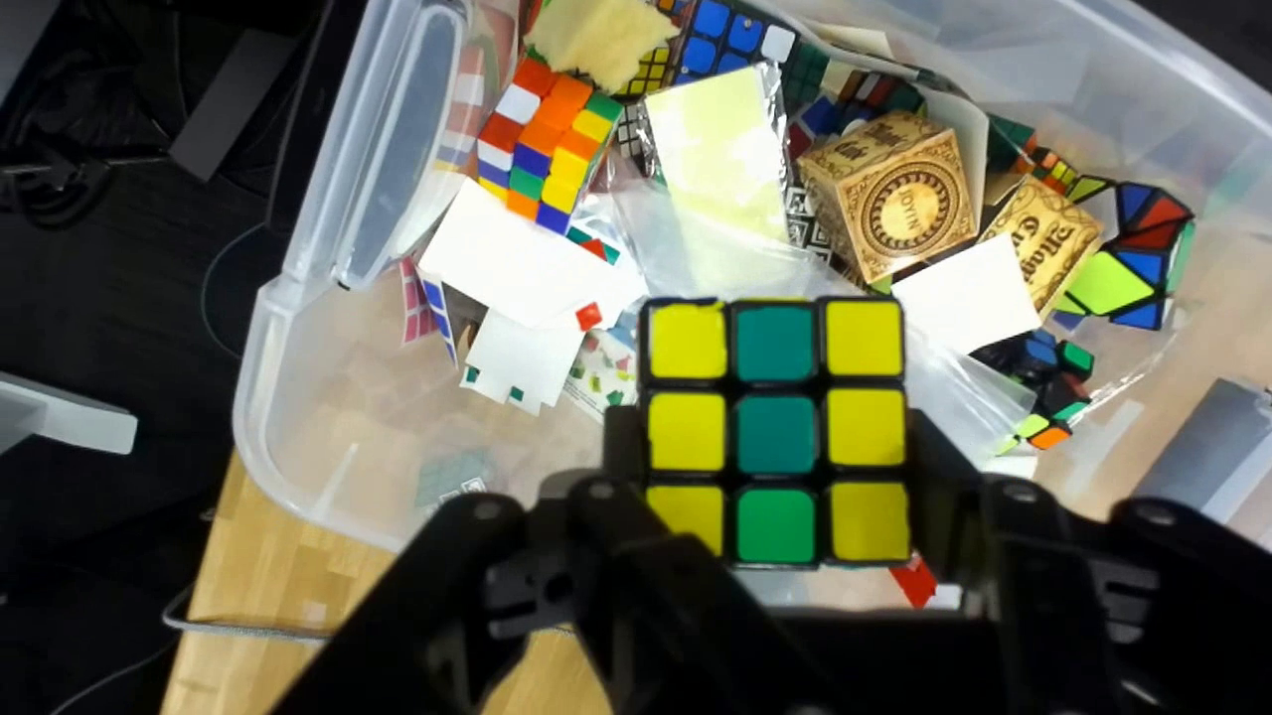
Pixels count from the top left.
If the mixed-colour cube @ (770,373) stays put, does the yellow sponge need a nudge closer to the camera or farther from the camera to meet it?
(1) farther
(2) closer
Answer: (2) closer
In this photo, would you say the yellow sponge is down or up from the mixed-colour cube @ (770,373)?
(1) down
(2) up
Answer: (2) up
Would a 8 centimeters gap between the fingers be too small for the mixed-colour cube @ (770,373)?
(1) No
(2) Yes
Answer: (1) No
